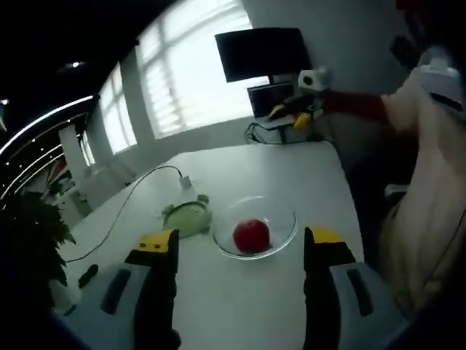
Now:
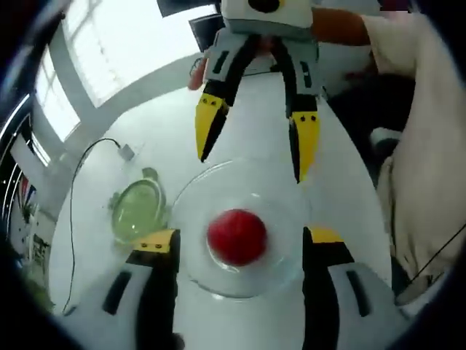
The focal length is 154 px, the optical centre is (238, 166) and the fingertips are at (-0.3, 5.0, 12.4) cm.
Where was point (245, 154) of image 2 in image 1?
[274, 194]
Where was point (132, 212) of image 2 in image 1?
[183, 219]
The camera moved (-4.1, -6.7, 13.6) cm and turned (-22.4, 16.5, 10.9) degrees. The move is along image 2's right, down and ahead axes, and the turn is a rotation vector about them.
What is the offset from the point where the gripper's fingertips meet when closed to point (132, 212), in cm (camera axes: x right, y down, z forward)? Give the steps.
Same point in image 1: (183, 219)
Lens distortion: too large to triangulate
Depth by eye ≈ 26.4 cm
Right of the camera ≈ -22.6 cm
Down from the camera ≈ 9.8 cm
From the fingertips = (right, down, depth) - fingertips = (-22.6, 9.8, 26.4) - (-0.3, 5.0, 12.4) = (-22.3, 4.8, 14.0) cm
Between the fingers? no
